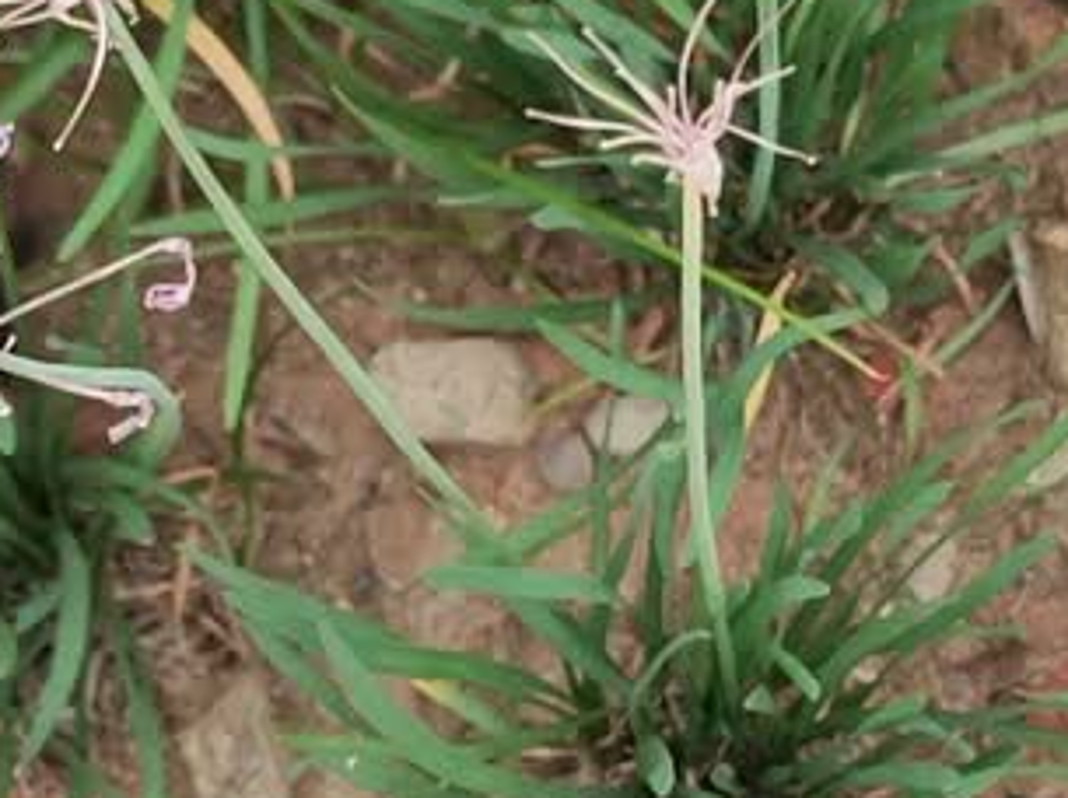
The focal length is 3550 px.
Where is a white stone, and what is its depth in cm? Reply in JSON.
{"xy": [460, 390], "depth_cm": 101.8}
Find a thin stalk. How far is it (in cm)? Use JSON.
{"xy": [698, 421], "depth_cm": 72.4}
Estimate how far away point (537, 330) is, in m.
1.003
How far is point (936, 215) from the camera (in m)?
1.012
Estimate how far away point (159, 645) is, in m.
1.029
